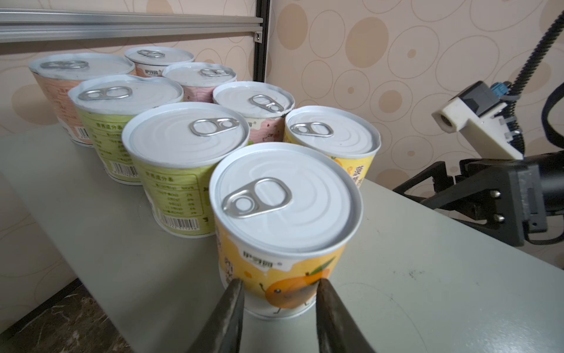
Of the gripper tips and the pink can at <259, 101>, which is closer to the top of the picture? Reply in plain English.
The pink can at <259, 101> is nearer the top of the picture than the gripper tips.
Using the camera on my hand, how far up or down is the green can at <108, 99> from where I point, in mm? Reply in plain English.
The TCP, moving up or down in the tool frame to center on the green can at <108, 99>, needs to go 70mm up.
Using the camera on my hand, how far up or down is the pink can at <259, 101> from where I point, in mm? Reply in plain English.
The TCP, moving up or down in the tool frame to center on the pink can at <259, 101>, needs to go 65mm up.
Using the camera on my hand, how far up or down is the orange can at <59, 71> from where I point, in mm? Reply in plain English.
The TCP, moving up or down in the tool frame to center on the orange can at <59, 71>, needs to go 87mm up.
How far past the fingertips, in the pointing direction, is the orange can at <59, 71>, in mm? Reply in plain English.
Ignoring sideways offset, the orange can at <59, 71> is ahead of the fingertips along the approach axis by 130mm.
